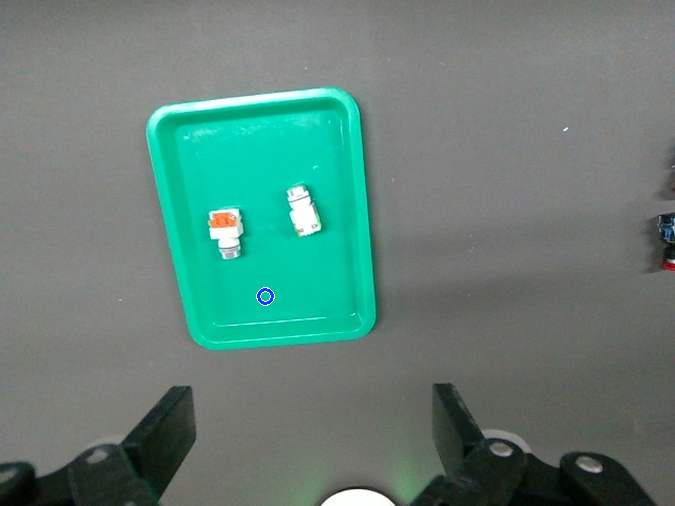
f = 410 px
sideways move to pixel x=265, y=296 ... left by 10 cm
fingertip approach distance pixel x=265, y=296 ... 42 cm
